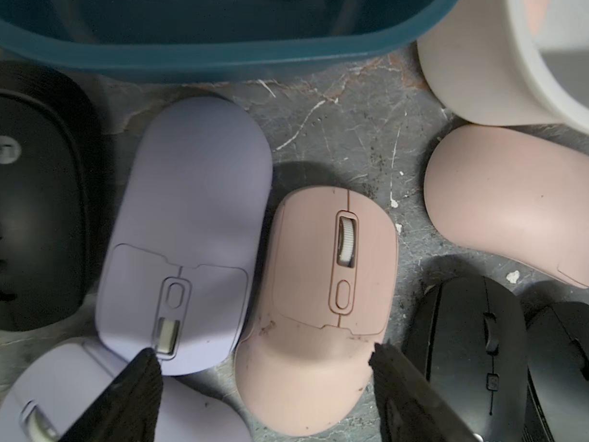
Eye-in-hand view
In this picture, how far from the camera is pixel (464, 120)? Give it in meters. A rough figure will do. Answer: 0.18 m.
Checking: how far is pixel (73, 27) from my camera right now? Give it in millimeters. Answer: 119 mm.
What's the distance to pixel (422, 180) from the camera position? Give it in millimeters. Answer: 174 mm.
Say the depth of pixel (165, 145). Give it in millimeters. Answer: 117 mm.
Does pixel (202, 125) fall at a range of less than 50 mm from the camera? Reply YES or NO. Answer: NO.
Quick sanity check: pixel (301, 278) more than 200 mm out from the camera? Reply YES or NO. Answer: NO.
